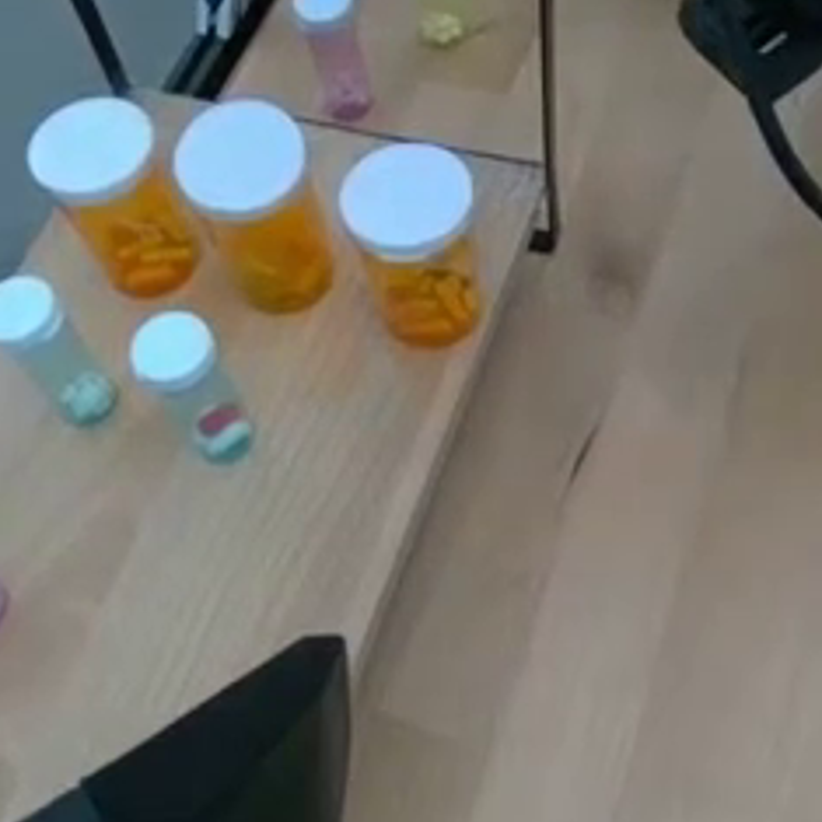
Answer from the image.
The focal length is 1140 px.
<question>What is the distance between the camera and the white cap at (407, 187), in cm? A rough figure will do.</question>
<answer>around 38 centimeters</answer>
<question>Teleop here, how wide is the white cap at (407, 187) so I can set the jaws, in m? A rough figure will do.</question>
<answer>around 0.04 meters</answer>
